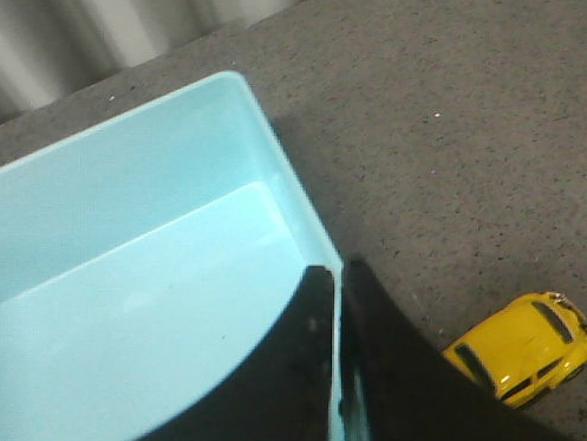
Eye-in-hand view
Q: Measured horizontally, which side edge of the photo is a shorter distance from the yellow beetle: left or right? Return JSON.
A: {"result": "right"}
Q: Would the large light turquoise-blue rectangular box at column 128, row 257 sit on the left once the photo is rotated through 180 degrees? Return JSON.
A: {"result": "no"}
Q: Judging by the camera image, is 'the gripper is not to the left of the yellow beetle' false or true? Return JSON.
A: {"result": "false"}
